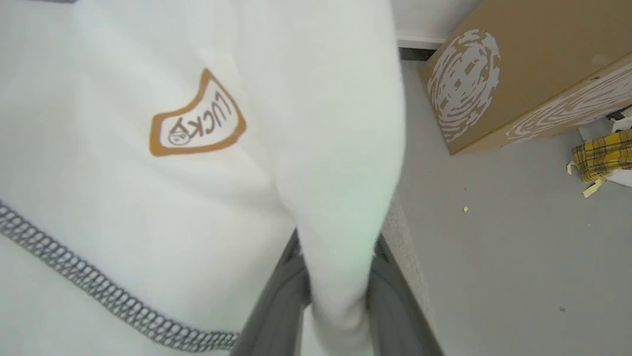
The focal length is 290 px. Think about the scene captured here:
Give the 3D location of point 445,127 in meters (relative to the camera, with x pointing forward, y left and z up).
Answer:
(0.668, -0.304, 0.119)

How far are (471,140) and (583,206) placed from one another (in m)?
0.432

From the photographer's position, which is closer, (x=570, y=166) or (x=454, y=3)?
(x=454, y=3)

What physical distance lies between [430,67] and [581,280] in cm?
64.0

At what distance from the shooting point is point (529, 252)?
2.075 ft

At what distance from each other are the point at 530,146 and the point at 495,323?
1.549ft

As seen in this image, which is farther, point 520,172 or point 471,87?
point 520,172

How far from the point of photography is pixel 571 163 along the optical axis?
0.759 metres

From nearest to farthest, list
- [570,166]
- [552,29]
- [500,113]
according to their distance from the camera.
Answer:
[552,29]
[500,113]
[570,166]

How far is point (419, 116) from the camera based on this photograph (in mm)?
687

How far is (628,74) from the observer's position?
40.0cm

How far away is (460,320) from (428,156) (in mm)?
349

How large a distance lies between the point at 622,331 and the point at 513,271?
1.194 ft

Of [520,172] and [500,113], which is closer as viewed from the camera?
[500,113]

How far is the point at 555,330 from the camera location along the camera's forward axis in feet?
1.930

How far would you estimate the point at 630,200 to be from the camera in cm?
77.4

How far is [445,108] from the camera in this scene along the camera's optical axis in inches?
26.08

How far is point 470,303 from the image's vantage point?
0.565 metres

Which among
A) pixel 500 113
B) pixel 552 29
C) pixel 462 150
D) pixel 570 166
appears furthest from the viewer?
pixel 570 166

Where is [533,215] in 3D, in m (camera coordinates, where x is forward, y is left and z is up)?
(0.667, -0.530, -0.093)

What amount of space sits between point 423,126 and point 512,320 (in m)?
0.464

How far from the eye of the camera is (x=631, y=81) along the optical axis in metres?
0.447

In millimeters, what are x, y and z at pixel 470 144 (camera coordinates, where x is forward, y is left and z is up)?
(614, -337, 73)
